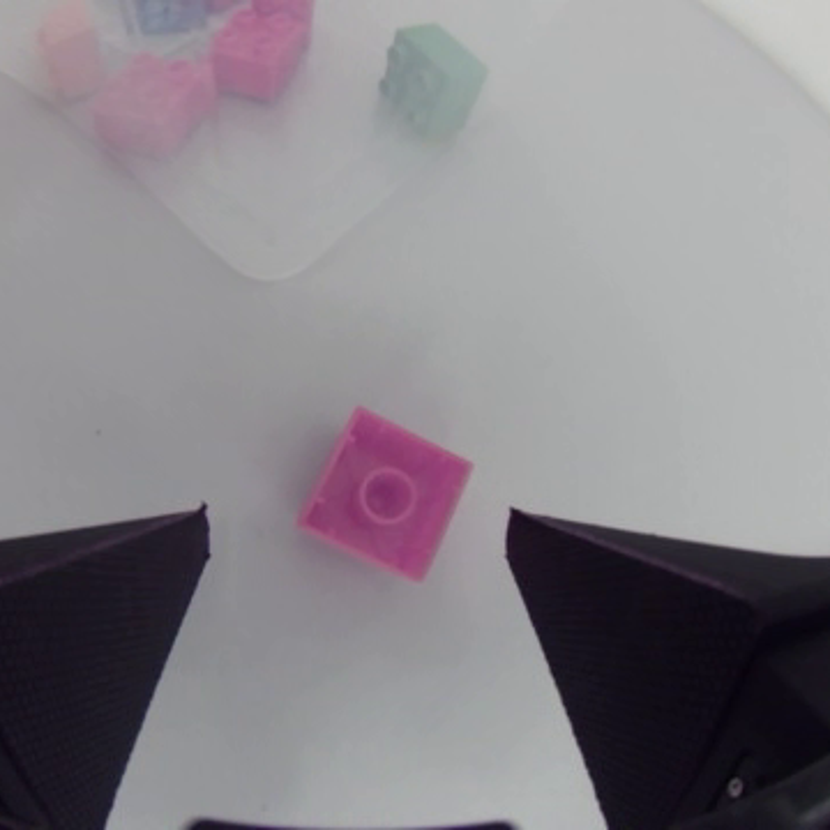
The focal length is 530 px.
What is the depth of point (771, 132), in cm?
24.8
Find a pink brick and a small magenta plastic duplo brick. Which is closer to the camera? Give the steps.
Pink brick: pixel (259, 44), depth ≈ 15.6 cm
Small magenta plastic duplo brick: pixel (388, 492), depth ≈ 11.8 cm
Compare the depths: 11.8 < 15.6
Closer to the camera: small magenta plastic duplo brick
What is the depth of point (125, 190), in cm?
15.6
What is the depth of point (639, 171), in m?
0.20
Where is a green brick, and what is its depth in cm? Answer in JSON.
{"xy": [434, 79], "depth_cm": 15.4}
